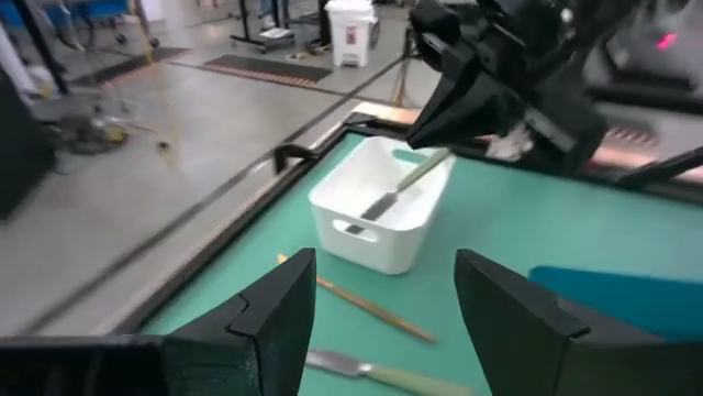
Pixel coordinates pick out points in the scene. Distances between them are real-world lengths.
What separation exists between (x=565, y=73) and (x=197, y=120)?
2.87 metres

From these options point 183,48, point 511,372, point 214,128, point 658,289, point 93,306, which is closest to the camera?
point 511,372

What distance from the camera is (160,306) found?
0.38 metres

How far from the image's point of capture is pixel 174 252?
164.1 centimetres

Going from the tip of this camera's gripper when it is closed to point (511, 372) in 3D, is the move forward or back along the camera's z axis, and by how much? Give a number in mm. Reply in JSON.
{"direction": "back", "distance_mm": 34}

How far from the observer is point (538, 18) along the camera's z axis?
9.81 inches

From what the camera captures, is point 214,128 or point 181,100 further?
point 181,100

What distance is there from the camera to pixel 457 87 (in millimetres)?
279

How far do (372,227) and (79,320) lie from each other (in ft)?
4.96

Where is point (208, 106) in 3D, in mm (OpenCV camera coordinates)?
(-1205, -782, 2917)

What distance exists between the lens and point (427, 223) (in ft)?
1.42

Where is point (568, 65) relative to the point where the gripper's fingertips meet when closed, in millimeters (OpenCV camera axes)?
(143, -116, 143)

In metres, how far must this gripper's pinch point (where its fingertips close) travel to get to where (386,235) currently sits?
0.28

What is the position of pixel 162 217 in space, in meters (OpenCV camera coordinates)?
(-1.001, 0.083, 1.839)

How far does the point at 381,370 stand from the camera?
1.068 ft

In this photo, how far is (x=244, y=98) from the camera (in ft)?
9.99

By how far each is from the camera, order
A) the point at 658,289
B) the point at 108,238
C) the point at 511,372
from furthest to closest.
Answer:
the point at 108,238 → the point at 658,289 → the point at 511,372

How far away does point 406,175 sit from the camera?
1.762 ft

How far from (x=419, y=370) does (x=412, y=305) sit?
0.242 ft

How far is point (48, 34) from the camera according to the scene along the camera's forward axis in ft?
9.28

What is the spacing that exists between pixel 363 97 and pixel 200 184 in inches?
62.98

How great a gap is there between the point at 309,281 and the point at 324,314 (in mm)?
304

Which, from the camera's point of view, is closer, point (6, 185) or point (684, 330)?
point (684, 330)

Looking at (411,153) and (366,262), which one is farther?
(411,153)

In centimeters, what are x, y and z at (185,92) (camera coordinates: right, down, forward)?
(-150.3, -96.0, 313.7)

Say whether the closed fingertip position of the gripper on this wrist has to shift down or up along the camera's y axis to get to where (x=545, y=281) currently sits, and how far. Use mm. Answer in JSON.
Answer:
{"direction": "down", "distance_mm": 60}

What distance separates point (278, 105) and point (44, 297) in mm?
2028
